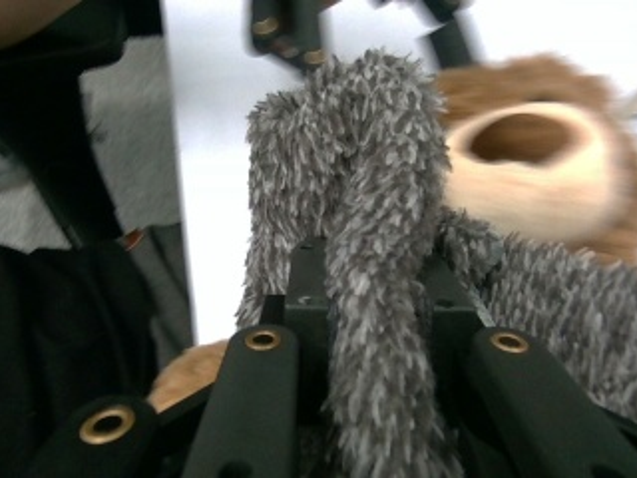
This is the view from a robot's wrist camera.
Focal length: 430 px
estimated depth of the grey scarf near (x=375, y=261) (centimeters): 8.1
sensor-to-surface at (x=184, y=150) distance (centimeters): 30.8
depth of the surface at (x=524, y=355) (centimeters): 6.6
farther of the surface at (x=239, y=257) and the surface at (x=287, y=114): surface at (x=239, y=257)
real distance the surface at (x=287, y=114) to the grey scarf near (x=375, y=261) (centimeters): 5.3
the surface at (x=32, y=311) depth from viewpoint (centimeters): 29.1
foreground pick, the surface at (x=391, y=194) vs the surface at (x=277, y=265): surface at (x=391, y=194)
